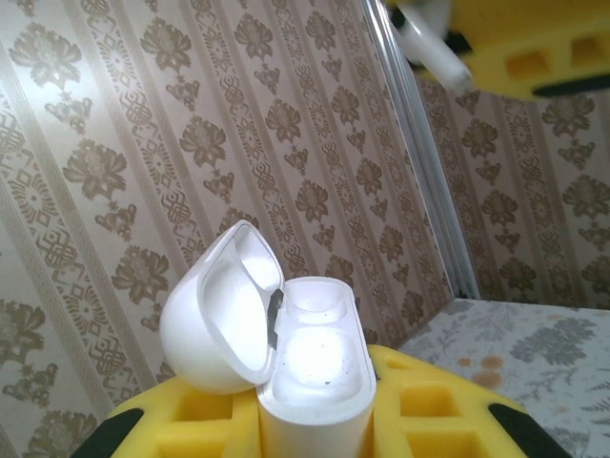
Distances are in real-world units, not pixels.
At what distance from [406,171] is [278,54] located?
0.333 m

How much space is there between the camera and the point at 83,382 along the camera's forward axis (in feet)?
1.363

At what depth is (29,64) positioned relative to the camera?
408 mm

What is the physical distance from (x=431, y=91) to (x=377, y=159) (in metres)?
0.166

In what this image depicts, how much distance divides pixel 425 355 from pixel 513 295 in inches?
10.42

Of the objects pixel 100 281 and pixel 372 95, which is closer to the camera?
pixel 100 281

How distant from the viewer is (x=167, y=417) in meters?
0.062

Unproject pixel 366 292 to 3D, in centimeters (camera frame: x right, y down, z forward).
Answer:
(10.4, 11.2, 66.4)

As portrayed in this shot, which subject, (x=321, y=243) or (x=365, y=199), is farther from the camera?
(x=365, y=199)

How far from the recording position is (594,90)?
98mm

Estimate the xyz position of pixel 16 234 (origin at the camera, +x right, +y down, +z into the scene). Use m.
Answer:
(-0.311, 0.005, 0.392)

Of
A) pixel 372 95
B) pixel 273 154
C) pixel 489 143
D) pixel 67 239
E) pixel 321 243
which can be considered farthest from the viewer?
pixel 372 95

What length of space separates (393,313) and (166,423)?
0.674 metres

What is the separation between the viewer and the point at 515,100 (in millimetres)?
600

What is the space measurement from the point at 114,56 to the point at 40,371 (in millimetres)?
376

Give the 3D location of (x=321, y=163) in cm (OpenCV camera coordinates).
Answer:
(2.3, -11.2, 63.0)

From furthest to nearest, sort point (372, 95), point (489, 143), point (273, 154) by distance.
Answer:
point (372, 95) → point (489, 143) → point (273, 154)

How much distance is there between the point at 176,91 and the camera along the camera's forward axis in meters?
0.499

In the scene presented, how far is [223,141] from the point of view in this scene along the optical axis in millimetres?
532

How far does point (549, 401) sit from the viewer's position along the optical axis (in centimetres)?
42.4

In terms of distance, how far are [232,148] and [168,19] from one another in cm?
18.9

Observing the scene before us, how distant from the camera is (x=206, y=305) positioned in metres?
0.064
